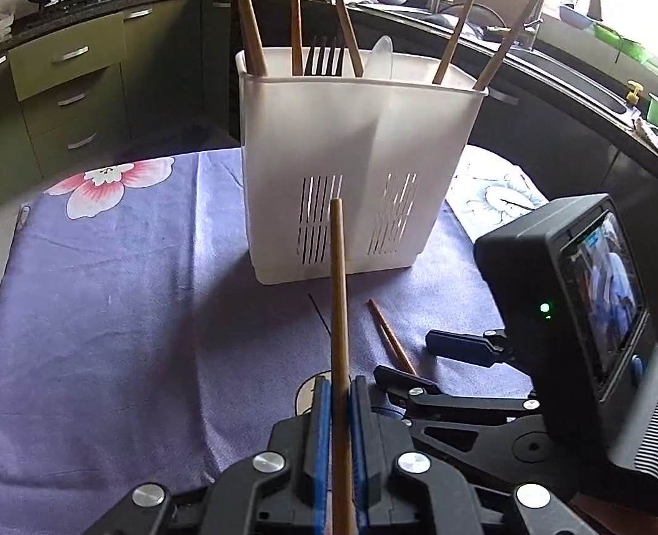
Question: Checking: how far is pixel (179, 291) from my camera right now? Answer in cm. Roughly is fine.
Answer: 27 centimeters

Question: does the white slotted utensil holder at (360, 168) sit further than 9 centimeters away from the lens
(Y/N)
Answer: Y

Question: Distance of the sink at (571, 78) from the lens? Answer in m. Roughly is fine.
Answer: 0.87 meters

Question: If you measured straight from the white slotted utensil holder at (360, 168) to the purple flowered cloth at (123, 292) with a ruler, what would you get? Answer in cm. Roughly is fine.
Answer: 19 centimeters

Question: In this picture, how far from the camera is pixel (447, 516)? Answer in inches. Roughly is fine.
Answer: 2 inches

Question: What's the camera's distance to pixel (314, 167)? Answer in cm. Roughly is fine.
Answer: 21 centimeters

